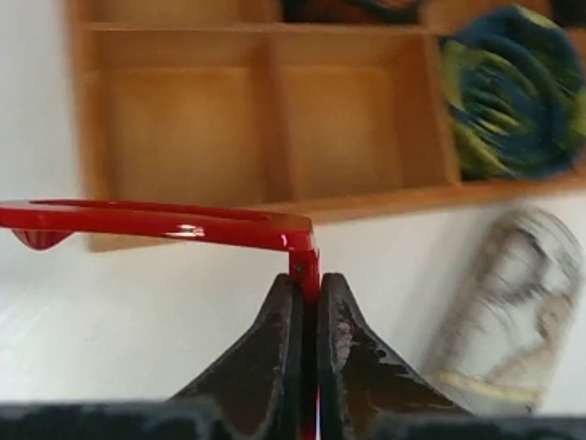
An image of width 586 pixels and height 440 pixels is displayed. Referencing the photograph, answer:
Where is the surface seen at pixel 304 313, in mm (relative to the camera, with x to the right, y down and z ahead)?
(2, 17, 116)

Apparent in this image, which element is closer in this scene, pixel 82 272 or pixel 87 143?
pixel 87 143

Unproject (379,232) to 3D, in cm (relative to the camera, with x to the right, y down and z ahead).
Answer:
(4.8, 0.6, 34.1)

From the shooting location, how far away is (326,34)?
0.979 feet

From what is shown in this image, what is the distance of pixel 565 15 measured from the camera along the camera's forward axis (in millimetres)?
350

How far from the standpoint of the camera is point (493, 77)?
1.096ft

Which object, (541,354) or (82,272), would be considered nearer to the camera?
(82,272)

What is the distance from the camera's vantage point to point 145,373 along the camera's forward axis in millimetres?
288

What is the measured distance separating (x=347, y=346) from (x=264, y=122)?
22.5cm

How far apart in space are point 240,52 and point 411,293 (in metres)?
0.16

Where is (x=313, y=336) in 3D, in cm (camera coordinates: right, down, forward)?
(0.4, 2.0, 10.9)

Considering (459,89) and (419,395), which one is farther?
(459,89)

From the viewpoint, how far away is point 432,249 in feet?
1.15

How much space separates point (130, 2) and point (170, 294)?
0.14 m

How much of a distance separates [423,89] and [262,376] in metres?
0.26

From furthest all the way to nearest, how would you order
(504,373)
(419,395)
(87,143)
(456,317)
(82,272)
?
(456,317) > (504,373) > (82,272) > (87,143) > (419,395)

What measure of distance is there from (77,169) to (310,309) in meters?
0.20

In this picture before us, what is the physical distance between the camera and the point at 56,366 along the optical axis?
27.6cm

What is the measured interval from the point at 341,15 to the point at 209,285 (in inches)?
5.66

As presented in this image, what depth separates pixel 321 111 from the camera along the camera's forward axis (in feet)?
1.10

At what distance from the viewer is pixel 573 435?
3.2 cm

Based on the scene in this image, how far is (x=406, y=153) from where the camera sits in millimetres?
342

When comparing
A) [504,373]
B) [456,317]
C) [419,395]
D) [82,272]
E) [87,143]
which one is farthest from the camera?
[456,317]
